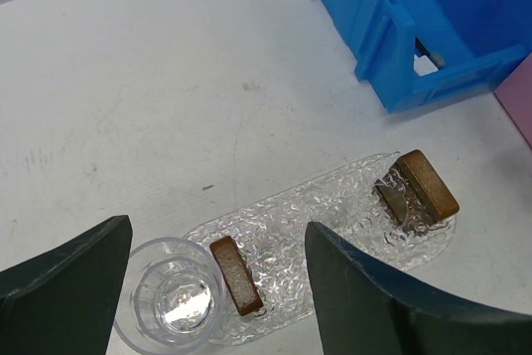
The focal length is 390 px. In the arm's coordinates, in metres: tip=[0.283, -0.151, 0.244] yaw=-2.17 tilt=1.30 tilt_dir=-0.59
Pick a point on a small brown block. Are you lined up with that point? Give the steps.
Small brown block: at (238, 280)
Where the gripper would land if lowered straight down: (230, 288)
Error right in the picture ≈ 0.006 m
Error up in the picture ≈ 0.005 m
Picture right, in the arm's axes = (cos(yaw), sin(yaw)) = (cos(-2.17), sin(-2.17)) = (-0.564, -0.826)
Picture up, in the arm's axes = (-sin(yaw), cos(yaw)) = (0.826, -0.564)
Move = error right × picture right + error up × picture up = 0.006 × (-0.564, -0.826) + 0.005 × (0.826, -0.564) = (0.001, -0.008) m
New position = tip + move = (0.283, -0.151) + (0.001, -0.008) = (0.284, -0.159) m
Distance to move = √(0.001² + (-0.008)²) = 0.008 m
Lined up (within 0.02 m)? 0.008 < 0.02, so yes
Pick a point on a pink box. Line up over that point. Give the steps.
Pink box: at (521, 94)
Where the gripper would land if lowered straight down: (230, 288)
Error right in the picture ≈ 0.291 m
Error up in the picture ≈ 0.199 m
Picture right, in the arm's axes = (cos(yaw), sin(yaw)) = (cos(-2.17), sin(-2.17)) = (-0.564, -0.826)
Picture up, in the arm's axes = (-sin(yaw), cos(yaw)) = (0.826, -0.564)
Move = error right × picture right + error up × picture up = 0.291 × (-0.564, -0.826) + 0.199 × (0.826, -0.564) = (0.000, -0.353) m
New position = tip + move = (0.283, -0.151) + (0.000, -0.353) = (0.283, -0.504) m
Distance to move = √(0.000² + (-0.353)²) = 0.353 m
Already lined up (within 0.02 m)? 0.353 ≥ 0.02, so no
